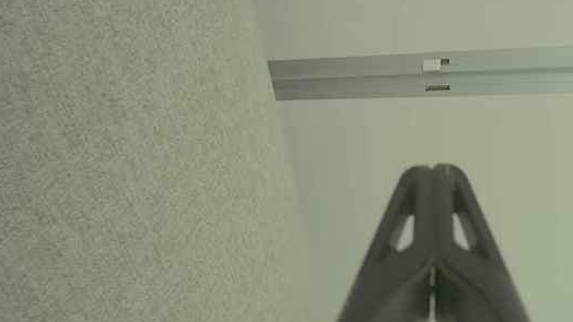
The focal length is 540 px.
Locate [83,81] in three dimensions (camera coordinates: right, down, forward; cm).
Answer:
(-7.2, -2.9, 21.6)

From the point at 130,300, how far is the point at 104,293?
17 mm

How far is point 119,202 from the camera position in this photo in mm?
233

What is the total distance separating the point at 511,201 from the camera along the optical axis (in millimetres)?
676

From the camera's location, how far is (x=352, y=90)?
26.29 inches

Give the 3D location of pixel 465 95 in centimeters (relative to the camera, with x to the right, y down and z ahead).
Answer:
(21.6, -8.0, 62.4)

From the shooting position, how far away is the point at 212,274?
0.997ft

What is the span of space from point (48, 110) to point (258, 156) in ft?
0.597

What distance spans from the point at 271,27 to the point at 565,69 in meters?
0.350

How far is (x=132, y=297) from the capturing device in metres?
0.240

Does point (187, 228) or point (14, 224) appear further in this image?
point (187, 228)

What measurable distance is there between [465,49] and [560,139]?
17.1 cm

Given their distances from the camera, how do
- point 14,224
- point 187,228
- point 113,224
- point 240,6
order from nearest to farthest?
point 14,224 < point 113,224 < point 187,228 < point 240,6

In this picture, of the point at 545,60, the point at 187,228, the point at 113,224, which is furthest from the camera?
the point at 545,60

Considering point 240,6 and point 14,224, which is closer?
point 14,224

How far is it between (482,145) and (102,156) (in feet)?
1.768

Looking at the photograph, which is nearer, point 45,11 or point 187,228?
point 45,11

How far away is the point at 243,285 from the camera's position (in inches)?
13.30

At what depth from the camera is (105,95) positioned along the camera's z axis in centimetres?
22.8

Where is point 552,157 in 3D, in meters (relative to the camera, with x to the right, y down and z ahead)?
(0.336, -0.004, 0.628)

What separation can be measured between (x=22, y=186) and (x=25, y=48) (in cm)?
4.4

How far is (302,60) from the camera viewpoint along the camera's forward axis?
0.674m

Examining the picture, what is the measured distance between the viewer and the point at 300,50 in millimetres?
652
